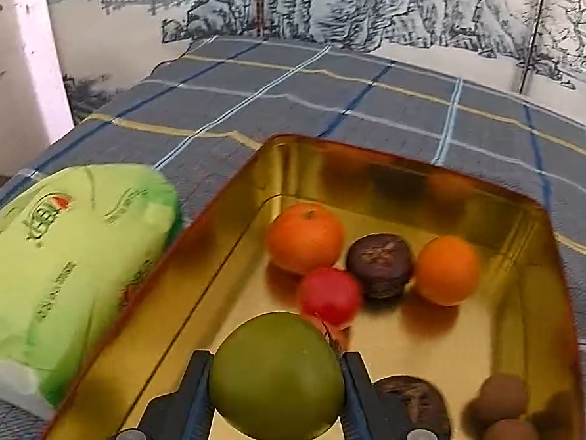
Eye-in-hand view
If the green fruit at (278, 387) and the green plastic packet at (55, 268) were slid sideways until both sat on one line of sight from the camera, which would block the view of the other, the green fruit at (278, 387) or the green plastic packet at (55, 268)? the green fruit
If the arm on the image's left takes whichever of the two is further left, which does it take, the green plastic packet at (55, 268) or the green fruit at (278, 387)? the green plastic packet
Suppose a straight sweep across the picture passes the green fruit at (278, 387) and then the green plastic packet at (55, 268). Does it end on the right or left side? left
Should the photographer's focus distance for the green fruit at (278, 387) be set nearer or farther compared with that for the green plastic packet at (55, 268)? nearer
